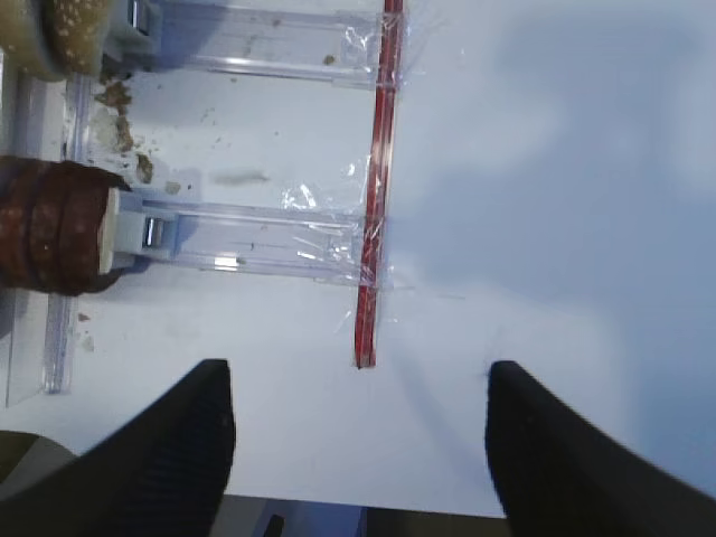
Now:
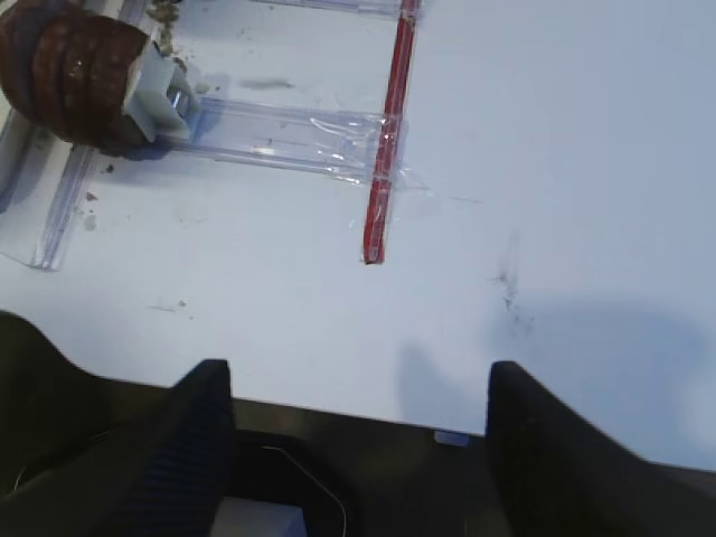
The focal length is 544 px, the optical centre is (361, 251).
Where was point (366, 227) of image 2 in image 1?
[356, 332]
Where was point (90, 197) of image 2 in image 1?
[82, 318]
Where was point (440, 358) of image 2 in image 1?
[429, 454]
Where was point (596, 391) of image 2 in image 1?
hidden
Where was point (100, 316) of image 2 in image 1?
hidden
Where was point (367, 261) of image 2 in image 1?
[359, 366]
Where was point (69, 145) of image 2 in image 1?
hidden
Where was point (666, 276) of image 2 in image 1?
[638, 367]
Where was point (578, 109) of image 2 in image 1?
[567, 190]
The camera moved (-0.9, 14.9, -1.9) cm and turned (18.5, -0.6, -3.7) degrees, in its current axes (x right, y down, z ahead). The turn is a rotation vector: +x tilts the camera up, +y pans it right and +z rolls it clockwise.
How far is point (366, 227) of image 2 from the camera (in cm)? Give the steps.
In image 1: (356, 332)
Lens distortion: small
Without the rotation = (356, 332) rotated by (-18.5, 0.6, 3.7) degrees = (350, 527)
Shift in y = 527 - 227 = 300 px
Pixels from centre = 527 - 251 = 276 px
Depth = (focal length * move down - pixels from centre * move ahead) / shift = (544 * 14.9 - 276 * (-1.9)) / 300 = (8105.6 - (-524.4)) / 300 = 8630 / 300 = 28.8 cm
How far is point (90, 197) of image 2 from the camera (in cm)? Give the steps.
In image 1: (82, 318)
Lens distortion: small
Without the rotation = (82, 318) rotated by (-18.5, 0.6, 3.7) degrees = (54, 489)
Shift in y = 489 - 197 = 292 px
Pixels from centre = 489 - 251 = 238 px
Depth = (focal length * move down - pixels from centre * move ahead) / shift = (544 * 14.9 - 238 * (-1.9)) / 292 = (8105.6 - (-452.2)) / 292 = 8557.8 / 292 = 29.3 cm
